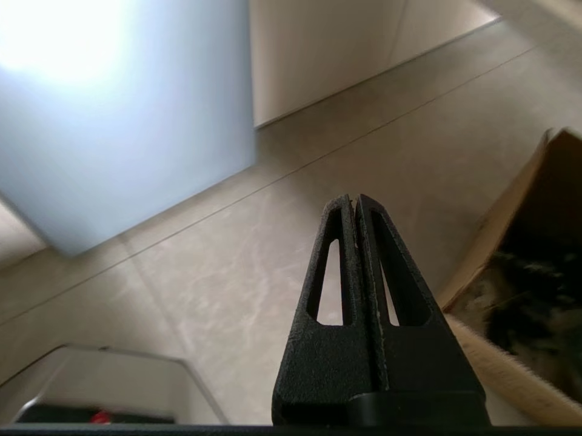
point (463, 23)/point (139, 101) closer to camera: point (139, 101)
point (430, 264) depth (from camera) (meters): 1.182
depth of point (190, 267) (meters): 1.154
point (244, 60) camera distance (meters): 0.965
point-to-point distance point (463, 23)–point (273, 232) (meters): 1.237
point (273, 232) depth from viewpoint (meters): 1.222
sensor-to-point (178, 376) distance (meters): 0.938
